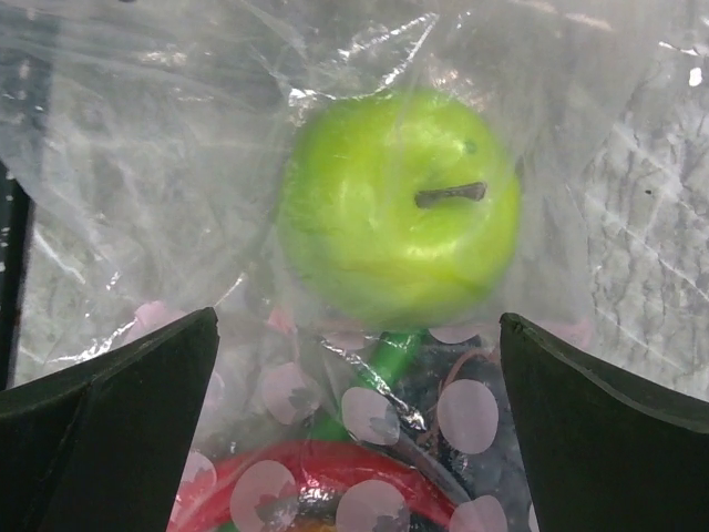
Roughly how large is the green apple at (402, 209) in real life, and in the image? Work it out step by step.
Real size ~ 7.7 cm
Edge pixels: (278, 209), (520, 209)
Size in the image = 520 - 278 = 242 px
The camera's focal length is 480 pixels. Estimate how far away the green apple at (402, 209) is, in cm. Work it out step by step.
Distance = focal length * real size / size in the image = 480 * 7.7 / 242 = 15.3 cm
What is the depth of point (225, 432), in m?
0.222
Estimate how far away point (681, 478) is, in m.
0.062
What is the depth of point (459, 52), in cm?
19.4
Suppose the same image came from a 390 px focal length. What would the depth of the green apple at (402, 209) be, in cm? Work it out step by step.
Distance = focal length * real size / size in the image = 390 * 7.7 / 242 = 12.4 cm
